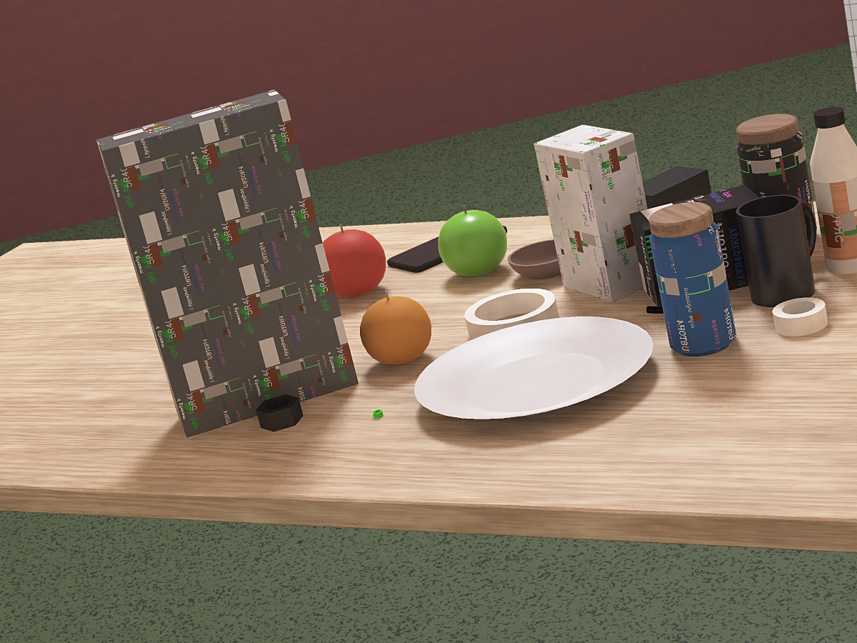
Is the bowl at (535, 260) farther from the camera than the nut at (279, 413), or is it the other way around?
The bowl.
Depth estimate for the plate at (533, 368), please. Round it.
1.8 m.
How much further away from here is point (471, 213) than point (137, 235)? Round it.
0.3 m.
